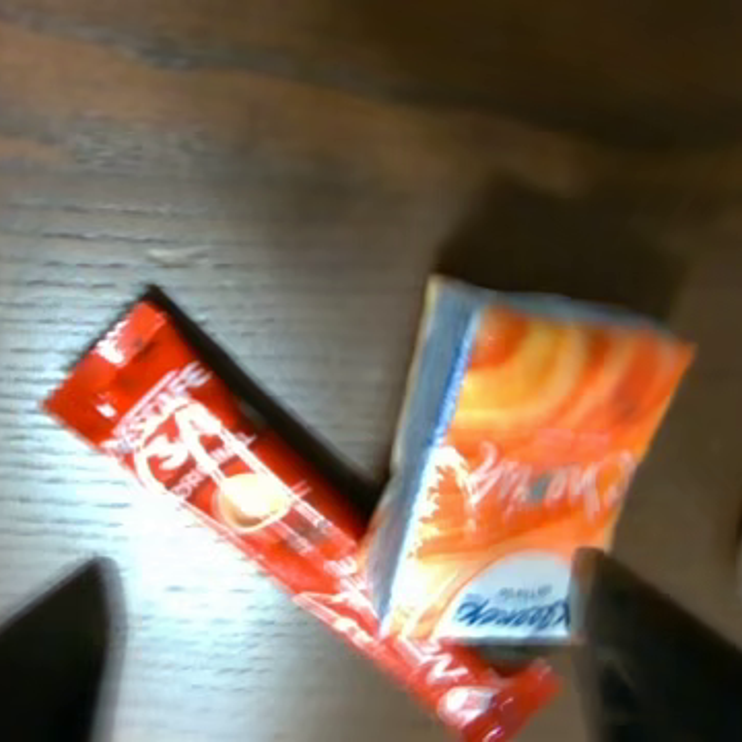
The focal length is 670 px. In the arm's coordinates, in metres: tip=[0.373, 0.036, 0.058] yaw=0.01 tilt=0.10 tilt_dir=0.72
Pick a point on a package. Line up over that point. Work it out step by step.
Package: at (549, 372)
Going straight down, the gripper lands at: (312, 411)
Offset right in the picture ≈ 0.043 m
Offset up in the picture ≈ 0.022 m
Picture right, in the arm's axes = (cos(yaw), sin(yaw)) = (cos(0.01), sin(0.01)) = (1.000, 0.010)
Picture up, in the arm's axes = (-sin(yaw), cos(yaw)) = (-0.010, 1.000)
Move = offset right * picture right + offset up * picture up = 0.043 * (1.000, 0.010) + 0.022 * (-0.010, 1.000) = (0.043, 0.022) m
New position = tip + move = (0.373, 0.036) + (0.043, 0.022) = (0.416, 0.058) m
Distance to move = sqrt(0.043^2 + 0.022^2) = 0.048 m
Lined up before moving (within 0.02 m)? 0.048 >= 0.02, so no
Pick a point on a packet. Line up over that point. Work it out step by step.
Packet: at (159, 400)
Going straight down, the gripper lands at: (312, 411)
Offset right in the picture ≈ -0.034 m
Offset up in the picture ≈ 0.005 m
Picture right, in the arm's axes = (cos(yaw), sin(yaw)) = (cos(0.01), sin(0.01)) = (1.000, 0.010)
Picture up, in the arm's axes = (-sin(yaw), cos(yaw)) = (-0.010, 1.000)
Move = offset right * picture right + offset up * picture up = -0.034 * (1.000, 0.010) + 0.005 * (-0.010, 1.000) = (-0.034, 0.005) m
New position = tip + move = (0.373, 0.036) + (-0.034, 0.005) = (0.339, 0.041) m
Distance to move = sqrt((-0.034)^2 + 0.005^2) = 0.034 m
Lined up before moving (within 0.02 m)? 0.034 >= 0.02, so no
